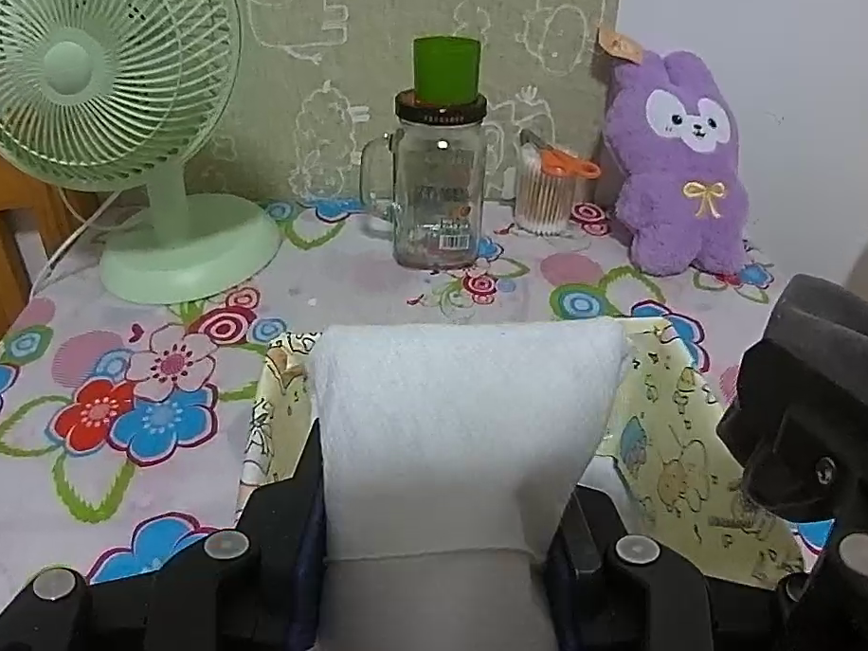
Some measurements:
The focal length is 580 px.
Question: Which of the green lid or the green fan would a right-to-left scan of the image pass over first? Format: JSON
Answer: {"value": "the green lid"}

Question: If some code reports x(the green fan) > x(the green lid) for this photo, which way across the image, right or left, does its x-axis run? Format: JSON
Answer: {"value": "left"}

